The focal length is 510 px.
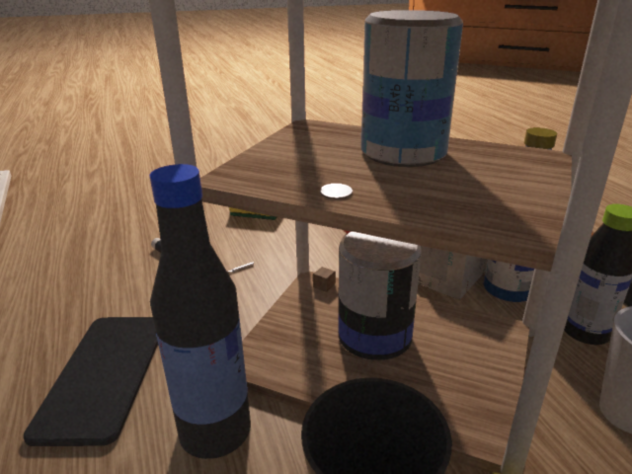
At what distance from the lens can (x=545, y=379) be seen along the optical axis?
32.4 centimetres

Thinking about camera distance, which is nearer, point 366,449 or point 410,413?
point 410,413

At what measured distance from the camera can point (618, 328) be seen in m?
0.399

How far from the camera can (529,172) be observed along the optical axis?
15.65 inches

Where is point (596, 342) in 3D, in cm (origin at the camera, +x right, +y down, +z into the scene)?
(28.7, 10.7, 51.2)

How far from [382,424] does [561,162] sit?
0.256 meters

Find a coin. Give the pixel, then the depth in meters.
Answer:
[336, 192], 0.363 meters

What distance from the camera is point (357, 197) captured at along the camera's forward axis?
14.14 inches

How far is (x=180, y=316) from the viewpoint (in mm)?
339

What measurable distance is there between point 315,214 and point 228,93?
1192 millimetres

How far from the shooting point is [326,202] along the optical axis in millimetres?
353

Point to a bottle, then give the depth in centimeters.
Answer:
(197, 322), 34.1 centimeters

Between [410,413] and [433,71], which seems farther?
[433,71]

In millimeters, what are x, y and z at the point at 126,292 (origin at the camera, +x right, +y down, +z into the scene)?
(-223, 66, 607)

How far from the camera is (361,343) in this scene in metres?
0.471

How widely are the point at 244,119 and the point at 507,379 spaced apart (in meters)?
0.929

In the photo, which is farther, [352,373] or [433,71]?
[352,373]

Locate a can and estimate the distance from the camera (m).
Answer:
(409, 85), 0.374 m

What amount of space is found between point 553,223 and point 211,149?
82.1 centimetres

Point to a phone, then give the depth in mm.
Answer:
[96, 385], 467 mm

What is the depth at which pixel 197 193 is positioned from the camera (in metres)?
0.320
